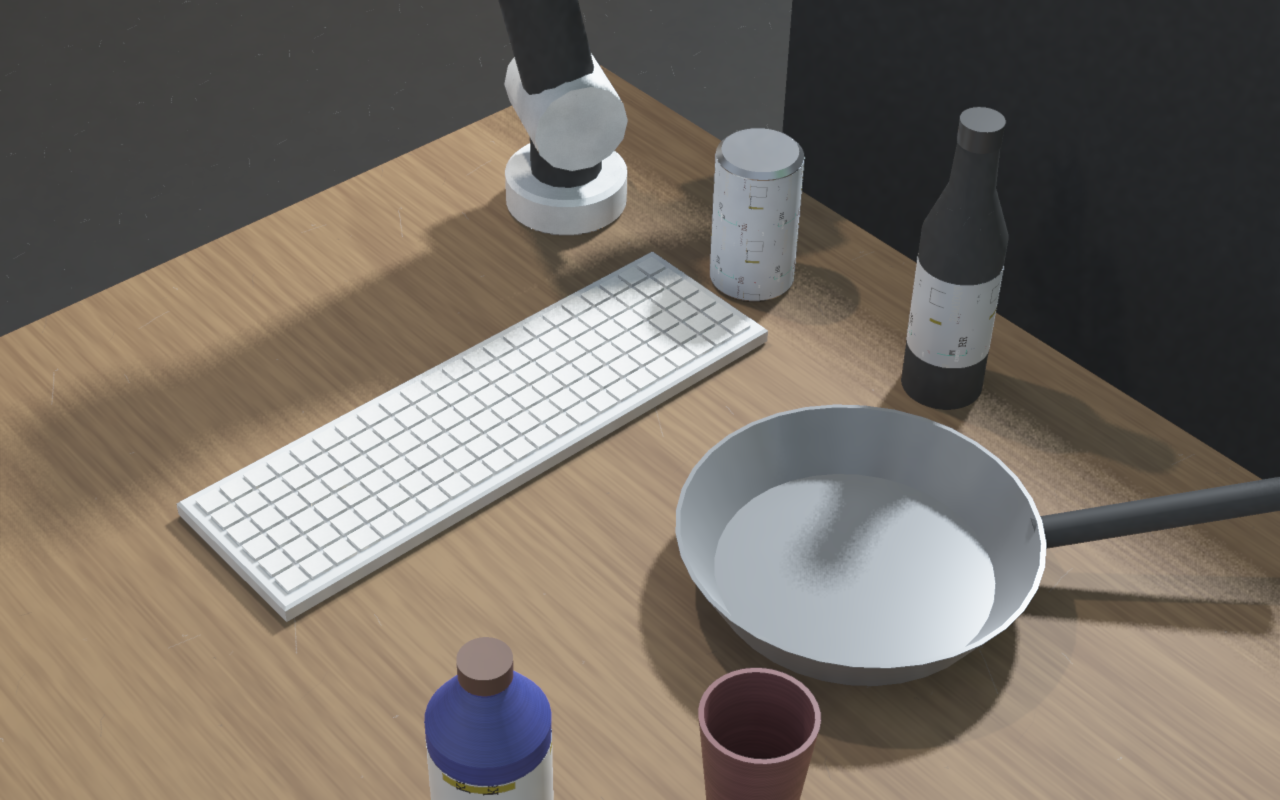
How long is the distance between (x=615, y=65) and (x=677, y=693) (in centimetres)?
182.3

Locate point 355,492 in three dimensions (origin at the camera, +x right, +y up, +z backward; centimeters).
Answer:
(-19.3, -6.3, -132.6)

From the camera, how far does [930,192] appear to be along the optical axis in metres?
1.900

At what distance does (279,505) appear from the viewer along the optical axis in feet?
4.316

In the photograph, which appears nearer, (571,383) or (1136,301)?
(571,383)

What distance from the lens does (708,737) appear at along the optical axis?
1061 millimetres

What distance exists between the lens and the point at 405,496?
4.343 feet

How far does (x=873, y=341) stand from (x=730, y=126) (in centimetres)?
135.7

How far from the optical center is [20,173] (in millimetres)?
2678

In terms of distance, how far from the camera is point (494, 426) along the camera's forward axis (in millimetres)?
1380

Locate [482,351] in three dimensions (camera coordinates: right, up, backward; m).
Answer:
(-0.116, 0.036, -1.439)

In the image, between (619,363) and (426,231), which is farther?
(426,231)

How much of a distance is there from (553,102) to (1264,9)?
55.6cm

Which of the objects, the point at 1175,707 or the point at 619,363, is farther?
the point at 619,363

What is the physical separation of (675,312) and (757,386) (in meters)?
0.090

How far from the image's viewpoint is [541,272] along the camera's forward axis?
1539 mm

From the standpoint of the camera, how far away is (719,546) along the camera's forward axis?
1311 millimetres

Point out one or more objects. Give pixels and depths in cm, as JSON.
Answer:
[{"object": "bottle", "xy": [958, 273], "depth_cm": 134.2}, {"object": "keyboard", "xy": [465, 433], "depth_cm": 137.2}]
